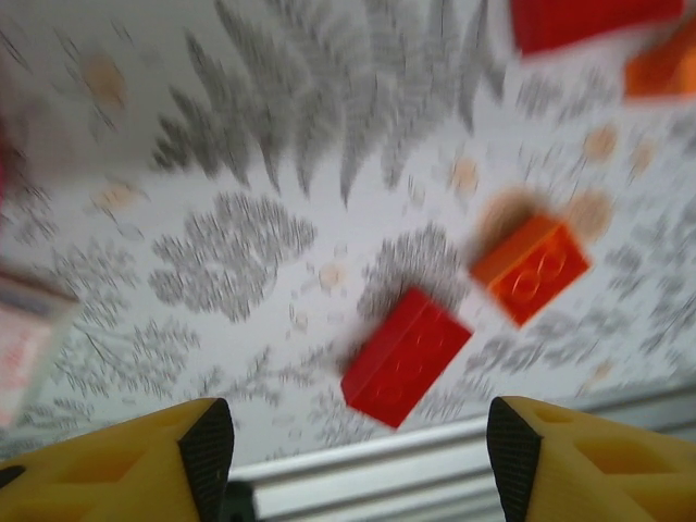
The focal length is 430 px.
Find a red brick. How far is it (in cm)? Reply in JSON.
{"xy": [405, 356], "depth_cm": 19.8}
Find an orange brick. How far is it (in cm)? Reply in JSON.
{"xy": [531, 269], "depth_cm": 20.0}
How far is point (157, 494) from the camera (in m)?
0.06
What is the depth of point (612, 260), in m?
0.23
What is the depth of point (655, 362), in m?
0.26
